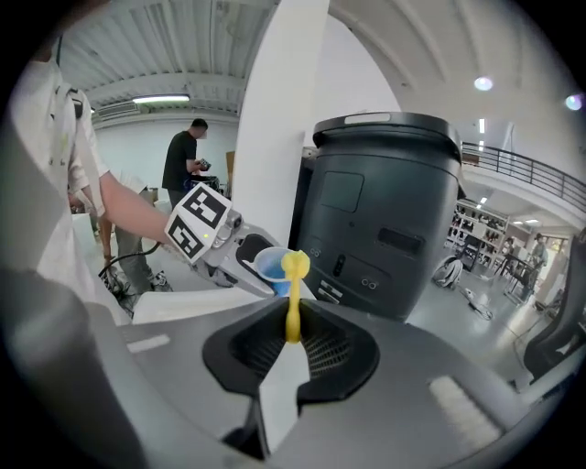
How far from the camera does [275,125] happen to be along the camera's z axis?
0.406m

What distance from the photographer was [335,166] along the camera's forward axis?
0.442 m

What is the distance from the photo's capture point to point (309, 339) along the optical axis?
85 millimetres

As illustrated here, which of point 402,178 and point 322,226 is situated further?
point 322,226

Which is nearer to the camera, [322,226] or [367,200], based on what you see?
[367,200]

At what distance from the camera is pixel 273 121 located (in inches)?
15.61

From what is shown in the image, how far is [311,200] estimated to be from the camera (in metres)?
0.557

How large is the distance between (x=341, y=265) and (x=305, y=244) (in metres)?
0.187

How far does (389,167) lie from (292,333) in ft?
1.408

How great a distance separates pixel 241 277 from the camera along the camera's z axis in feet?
0.592

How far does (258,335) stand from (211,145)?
3.494 m

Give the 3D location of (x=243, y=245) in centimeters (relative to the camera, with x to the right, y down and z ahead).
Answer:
(-8.7, 2.6, 21.9)

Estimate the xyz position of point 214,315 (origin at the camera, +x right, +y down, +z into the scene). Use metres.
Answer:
(-0.044, 0.047, 0.062)

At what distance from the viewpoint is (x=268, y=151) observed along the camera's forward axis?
432 mm

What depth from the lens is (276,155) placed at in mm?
450

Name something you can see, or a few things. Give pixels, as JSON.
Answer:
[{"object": "railed mezzanine", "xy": [522, 169]}]

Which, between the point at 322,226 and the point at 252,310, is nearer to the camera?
the point at 252,310

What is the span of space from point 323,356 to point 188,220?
18.2cm
